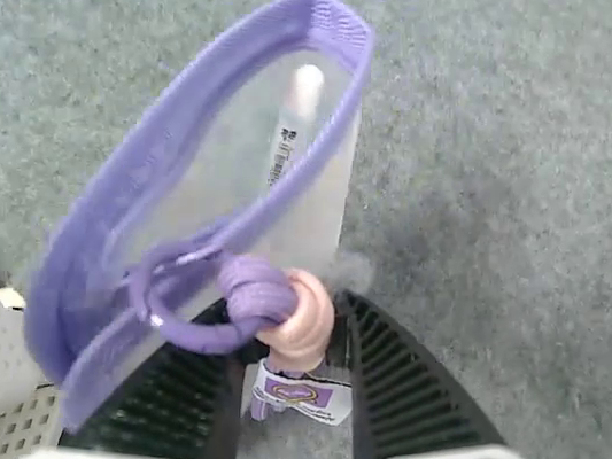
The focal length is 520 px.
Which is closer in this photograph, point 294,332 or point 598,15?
point 294,332

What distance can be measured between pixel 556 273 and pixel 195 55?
0.919 feet

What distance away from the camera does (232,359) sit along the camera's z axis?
0.341 ft

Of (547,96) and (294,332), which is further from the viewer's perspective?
(547,96)

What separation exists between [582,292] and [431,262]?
0.098 metres

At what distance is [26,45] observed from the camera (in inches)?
14.13

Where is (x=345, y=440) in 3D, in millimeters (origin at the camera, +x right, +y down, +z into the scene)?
(23, 123, 306)

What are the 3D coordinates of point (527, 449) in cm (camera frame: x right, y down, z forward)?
(13.1, 13.0, 30.4)

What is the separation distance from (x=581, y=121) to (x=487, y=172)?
0.259ft

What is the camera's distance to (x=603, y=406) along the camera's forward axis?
1.011ft

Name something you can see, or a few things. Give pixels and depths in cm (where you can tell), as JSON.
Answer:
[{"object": "pink bead", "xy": [304, 314], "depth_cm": 10.7}, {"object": "paper tag", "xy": [289, 395]}, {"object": "white pen", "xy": [289, 130]}]

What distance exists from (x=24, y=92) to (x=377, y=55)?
0.237 meters

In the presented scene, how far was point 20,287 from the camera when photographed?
1.060ft

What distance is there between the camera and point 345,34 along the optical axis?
0.154m

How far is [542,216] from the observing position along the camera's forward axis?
33.4 cm

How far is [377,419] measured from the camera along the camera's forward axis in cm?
9.1

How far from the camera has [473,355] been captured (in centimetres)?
31.5

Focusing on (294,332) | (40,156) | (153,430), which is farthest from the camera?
(40,156)
